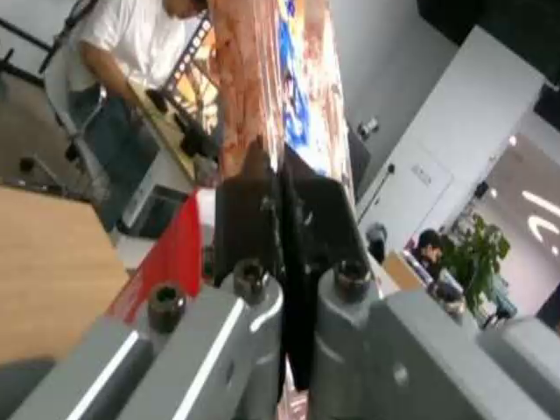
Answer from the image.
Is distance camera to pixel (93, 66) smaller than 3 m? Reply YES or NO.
YES.
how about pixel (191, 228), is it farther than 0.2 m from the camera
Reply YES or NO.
YES.
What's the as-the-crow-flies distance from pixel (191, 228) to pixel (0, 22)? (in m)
3.02
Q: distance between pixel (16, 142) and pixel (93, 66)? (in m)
0.96
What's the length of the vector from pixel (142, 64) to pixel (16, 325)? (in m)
1.66
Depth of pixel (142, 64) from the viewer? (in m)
2.01
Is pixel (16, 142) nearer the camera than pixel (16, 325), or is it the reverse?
pixel (16, 325)
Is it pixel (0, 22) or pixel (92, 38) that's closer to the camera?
pixel (92, 38)
